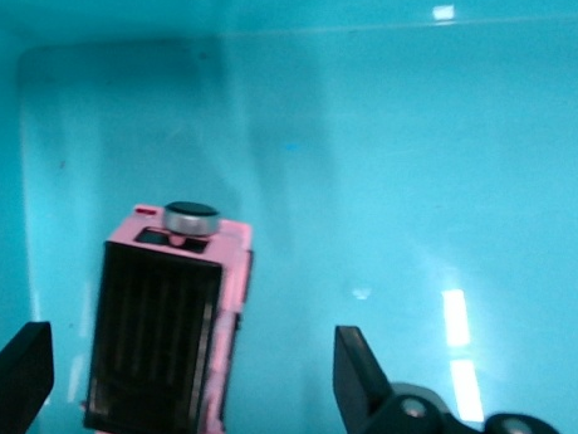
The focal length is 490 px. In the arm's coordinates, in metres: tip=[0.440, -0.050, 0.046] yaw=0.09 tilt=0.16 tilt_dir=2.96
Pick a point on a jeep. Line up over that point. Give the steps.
Jeep: pixel (170, 352)
Going straight down, the gripper lands at: (197, 336)
Error right in the image: about -0.004 m
Error up in the image: about 0.004 m
Image right, in the arm's axes = (cos(yaw), sin(yaw)) = (cos(0.09), sin(0.09)) = (0.996, 0.090)
Image up, in the arm's axes = (-sin(yaw), cos(yaw)) = (-0.090, 0.996)
Move = error right * image right + error up * image up = -0.004 * (0.996, 0.090) + 0.004 * (-0.090, 0.996) = (-0.004, 0.004) m
Goal = tip + move = (0.440, -0.050) + (-0.004, 0.004) = (0.436, -0.046) m
Distance to move = sqrt((-0.004)^2 + 0.004^2) = 0.006 m
Lined up before the move (within 0.02 m)? 0.006 < 0.02, so yes
